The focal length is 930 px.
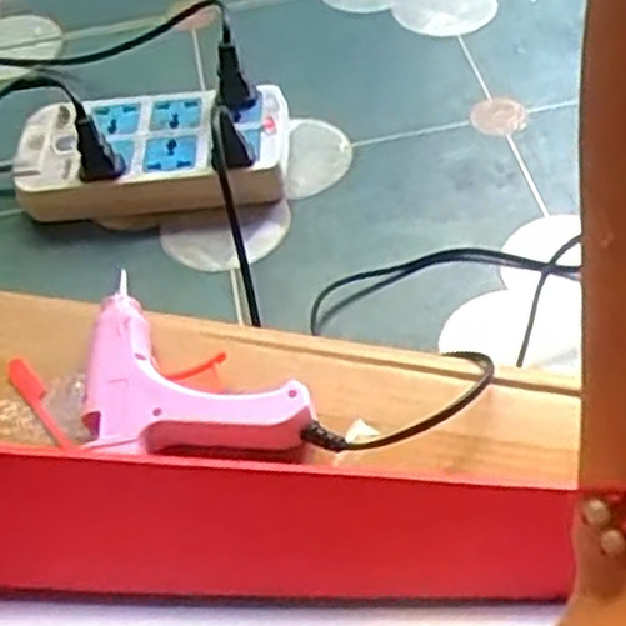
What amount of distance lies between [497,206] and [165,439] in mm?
278

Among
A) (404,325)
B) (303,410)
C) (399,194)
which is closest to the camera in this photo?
(303,410)

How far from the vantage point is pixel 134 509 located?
0.303m

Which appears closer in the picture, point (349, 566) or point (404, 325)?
point (349, 566)

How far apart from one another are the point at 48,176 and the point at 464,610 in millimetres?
404

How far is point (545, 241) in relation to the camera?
563mm

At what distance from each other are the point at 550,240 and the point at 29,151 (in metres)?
0.342

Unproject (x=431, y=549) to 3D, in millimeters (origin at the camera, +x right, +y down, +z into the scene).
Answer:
(42, 85, 330)

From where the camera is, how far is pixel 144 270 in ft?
1.903

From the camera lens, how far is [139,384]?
440 mm

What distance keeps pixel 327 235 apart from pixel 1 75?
32.3 centimetres

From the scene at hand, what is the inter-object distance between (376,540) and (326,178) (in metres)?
0.345

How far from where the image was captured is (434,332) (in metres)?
0.531

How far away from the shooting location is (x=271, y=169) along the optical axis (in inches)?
23.75

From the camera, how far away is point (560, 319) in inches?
20.17

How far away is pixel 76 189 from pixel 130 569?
0.352m

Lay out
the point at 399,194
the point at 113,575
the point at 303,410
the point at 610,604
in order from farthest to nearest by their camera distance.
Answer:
1. the point at 399,194
2. the point at 303,410
3. the point at 113,575
4. the point at 610,604

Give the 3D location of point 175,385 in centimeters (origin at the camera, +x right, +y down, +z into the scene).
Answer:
(-6.4, 3.4, 44.3)

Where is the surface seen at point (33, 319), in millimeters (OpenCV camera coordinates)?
(-146, 3, 504)

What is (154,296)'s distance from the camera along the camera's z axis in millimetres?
575

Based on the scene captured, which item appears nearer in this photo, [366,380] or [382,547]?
[382,547]

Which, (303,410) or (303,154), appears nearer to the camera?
(303,410)

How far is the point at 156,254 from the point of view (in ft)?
1.934
